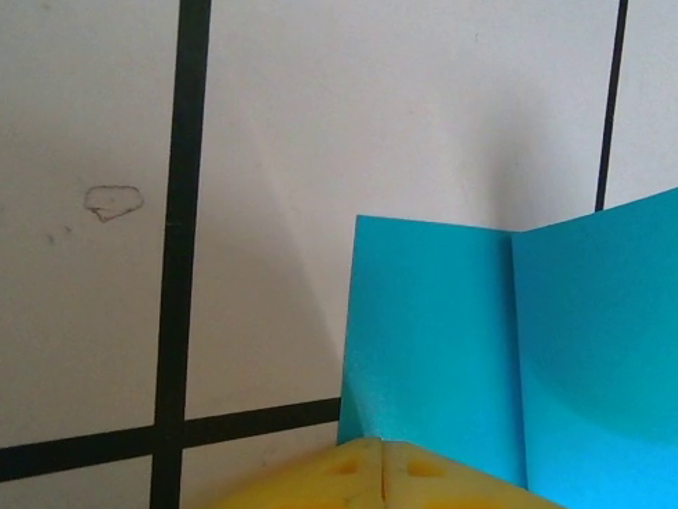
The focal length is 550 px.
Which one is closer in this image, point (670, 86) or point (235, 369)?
point (235, 369)

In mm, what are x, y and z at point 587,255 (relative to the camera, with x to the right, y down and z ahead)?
(44, 0, 95)

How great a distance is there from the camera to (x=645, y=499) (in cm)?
10.0

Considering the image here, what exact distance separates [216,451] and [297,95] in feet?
0.168

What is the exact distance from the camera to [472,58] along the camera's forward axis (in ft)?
0.322

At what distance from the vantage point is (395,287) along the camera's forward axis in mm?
92

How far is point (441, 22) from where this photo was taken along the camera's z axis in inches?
3.66

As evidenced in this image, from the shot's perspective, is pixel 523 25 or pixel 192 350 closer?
pixel 192 350

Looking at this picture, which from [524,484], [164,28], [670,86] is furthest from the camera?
[670,86]

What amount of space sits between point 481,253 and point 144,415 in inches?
2.56

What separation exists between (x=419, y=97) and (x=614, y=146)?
0.065 metres

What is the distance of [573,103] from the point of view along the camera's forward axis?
0.117m

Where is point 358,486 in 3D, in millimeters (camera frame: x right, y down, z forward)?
(3, 31, 73)

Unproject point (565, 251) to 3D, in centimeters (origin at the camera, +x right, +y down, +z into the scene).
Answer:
(4.1, -0.1, 9.8)

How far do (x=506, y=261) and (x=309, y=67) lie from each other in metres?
0.055

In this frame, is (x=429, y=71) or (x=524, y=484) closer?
(x=429, y=71)

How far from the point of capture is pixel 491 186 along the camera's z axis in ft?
0.342

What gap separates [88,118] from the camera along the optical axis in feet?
0.208

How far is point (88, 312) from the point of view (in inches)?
2.58

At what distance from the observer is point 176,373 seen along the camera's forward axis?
72 mm

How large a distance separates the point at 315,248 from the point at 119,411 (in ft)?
0.112

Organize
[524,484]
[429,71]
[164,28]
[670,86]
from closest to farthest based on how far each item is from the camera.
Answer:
[164,28] < [429,71] < [524,484] < [670,86]

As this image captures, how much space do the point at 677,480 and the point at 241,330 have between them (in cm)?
8.5
